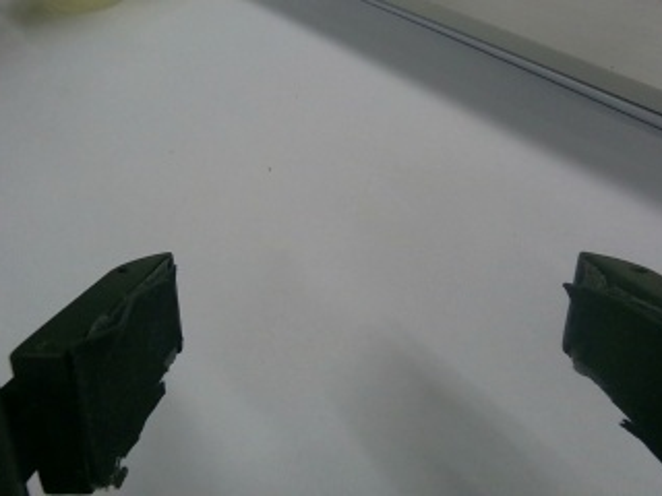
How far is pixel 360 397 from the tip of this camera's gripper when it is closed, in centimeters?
4.8

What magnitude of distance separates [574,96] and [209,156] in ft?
0.568

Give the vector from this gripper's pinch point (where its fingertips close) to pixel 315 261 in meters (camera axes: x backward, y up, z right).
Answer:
(-0.060, 0.003, -0.015)

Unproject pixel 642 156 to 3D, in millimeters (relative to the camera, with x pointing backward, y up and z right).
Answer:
(-184, 38, 129)

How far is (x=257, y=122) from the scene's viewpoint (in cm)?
22.2

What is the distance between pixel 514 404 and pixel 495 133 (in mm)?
120

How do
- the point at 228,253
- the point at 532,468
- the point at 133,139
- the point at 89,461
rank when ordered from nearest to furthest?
the point at 89,461 < the point at 532,468 < the point at 228,253 < the point at 133,139

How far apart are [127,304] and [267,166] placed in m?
0.137

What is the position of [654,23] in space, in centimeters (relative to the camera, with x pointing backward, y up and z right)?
(-21.2, 10.7, 15.4)

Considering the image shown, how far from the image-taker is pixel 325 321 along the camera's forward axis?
0.516 feet

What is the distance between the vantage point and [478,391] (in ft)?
0.453

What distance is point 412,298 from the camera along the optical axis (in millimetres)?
159

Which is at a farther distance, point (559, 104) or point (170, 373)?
point (559, 104)

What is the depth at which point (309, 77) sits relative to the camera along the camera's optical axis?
9.39 inches

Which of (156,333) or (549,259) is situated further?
(549,259)

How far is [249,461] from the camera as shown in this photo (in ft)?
0.439

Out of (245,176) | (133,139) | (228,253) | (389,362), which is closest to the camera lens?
(389,362)

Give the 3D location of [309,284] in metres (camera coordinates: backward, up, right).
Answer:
(-0.166, -0.013, -0.008)

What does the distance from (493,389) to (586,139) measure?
12.2 cm

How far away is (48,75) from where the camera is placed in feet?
0.867

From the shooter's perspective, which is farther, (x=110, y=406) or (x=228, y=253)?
(x=228, y=253)

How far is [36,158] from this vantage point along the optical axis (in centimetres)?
22.3

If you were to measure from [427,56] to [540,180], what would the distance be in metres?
0.099

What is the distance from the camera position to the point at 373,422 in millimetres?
136

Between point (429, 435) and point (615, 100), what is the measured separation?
6.63 inches

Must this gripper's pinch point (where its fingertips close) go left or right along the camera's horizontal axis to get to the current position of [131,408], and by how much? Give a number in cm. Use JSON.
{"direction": "left", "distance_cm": 4.2}

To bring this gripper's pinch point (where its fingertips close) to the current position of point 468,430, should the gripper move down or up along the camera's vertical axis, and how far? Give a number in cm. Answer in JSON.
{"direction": "down", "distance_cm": 4.6}
